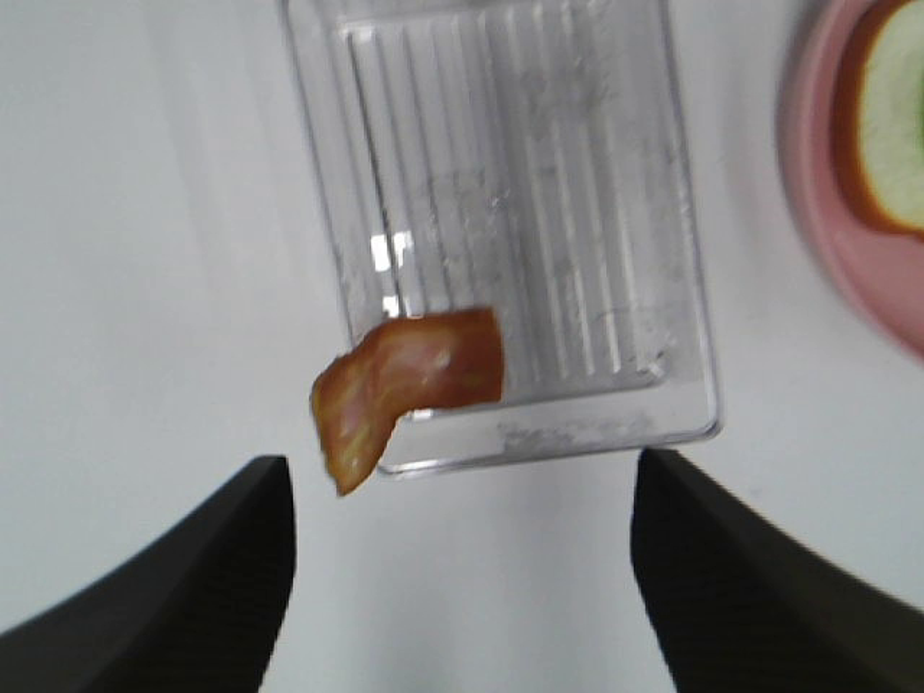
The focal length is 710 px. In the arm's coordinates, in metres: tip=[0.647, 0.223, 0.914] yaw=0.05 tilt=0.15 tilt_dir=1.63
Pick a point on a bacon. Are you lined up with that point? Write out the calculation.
Bacon: at (441, 360)
Where the gripper would land: (452, 297)
Gap right in the picture ≈ -0.004 m
Gap up in the picture ≈ -0.027 m
Picture right, in the arm's axes = (cos(yaw), sin(yaw)) = (cos(0.05), sin(0.05)) = (0.999, 0.050)
Picture up, in the arm's axes = (-sin(yaw), cos(yaw)) = (-0.050, 0.999)
Move = gap right · picture right + gap up · picture up = -0.004 · (0.999, 0.050) + (-0.027) · (-0.050, 0.999) = (-0.003, -0.027) m
Goal = tip + move = (0.647, 0.223) + (-0.003, -0.027) = (0.644, 0.196) m
Distance to move = √((-0.003)² + (-0.027)²) = 0.027 m
Lined up (within 0.02 m)? 0.027 ≥ 0.02, so no
